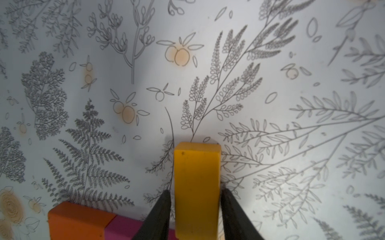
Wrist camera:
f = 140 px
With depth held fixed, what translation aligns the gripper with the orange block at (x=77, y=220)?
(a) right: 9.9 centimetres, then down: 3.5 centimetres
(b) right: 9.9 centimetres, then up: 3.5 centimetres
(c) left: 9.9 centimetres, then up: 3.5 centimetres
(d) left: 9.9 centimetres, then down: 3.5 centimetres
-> (d)
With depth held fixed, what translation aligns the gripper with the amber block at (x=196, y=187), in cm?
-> Right: 0.1 centimetres, then up: 1.4 centimetres
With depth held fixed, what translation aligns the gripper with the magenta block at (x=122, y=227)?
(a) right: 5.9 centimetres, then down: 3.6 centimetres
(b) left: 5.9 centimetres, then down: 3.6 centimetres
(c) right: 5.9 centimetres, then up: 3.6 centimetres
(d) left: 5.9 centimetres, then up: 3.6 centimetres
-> (b)
